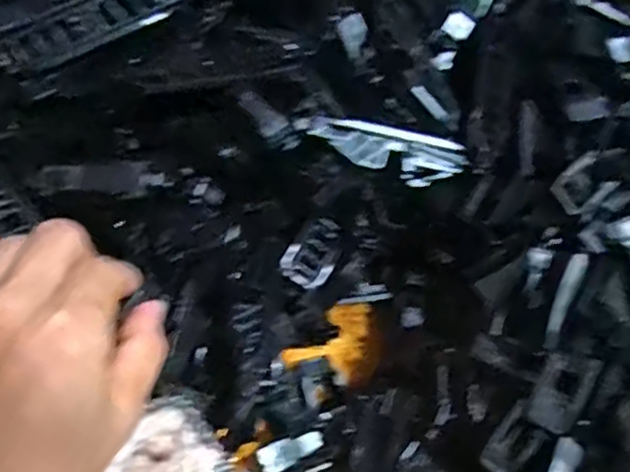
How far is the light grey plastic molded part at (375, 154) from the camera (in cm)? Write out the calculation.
Edge pixels: (305, 131), (464, 166)
True span ≈ 7.1 cm
Span in the image = sqrt((464 - 305)^2 + (166 - 131)^2) = 163 px
Focal length ≈ 670 px
Distance = focal length * true span / span in the image = 670 * 7.1 / 163 = 29.2 cm
